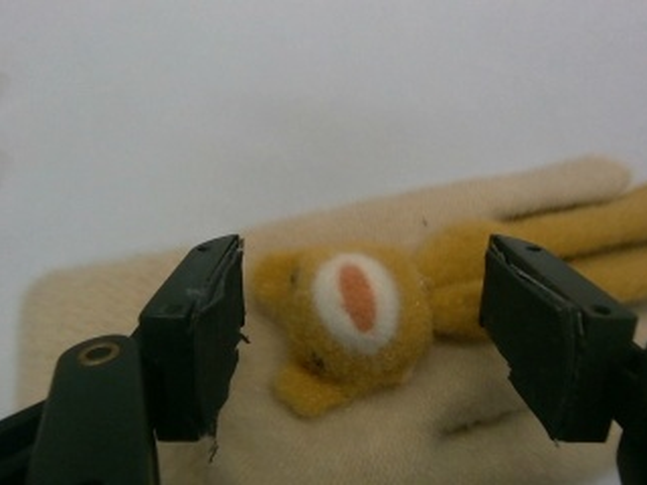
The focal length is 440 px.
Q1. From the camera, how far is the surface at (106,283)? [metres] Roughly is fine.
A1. Roughly 0.14 m.

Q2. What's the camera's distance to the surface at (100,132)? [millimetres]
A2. Its depth is about 175 mm.

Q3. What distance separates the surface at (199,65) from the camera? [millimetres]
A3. 194 mm.

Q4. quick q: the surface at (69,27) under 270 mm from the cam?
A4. Yes.

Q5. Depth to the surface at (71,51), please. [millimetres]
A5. That's 194 mm.

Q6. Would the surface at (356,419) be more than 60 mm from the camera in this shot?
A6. Yes.

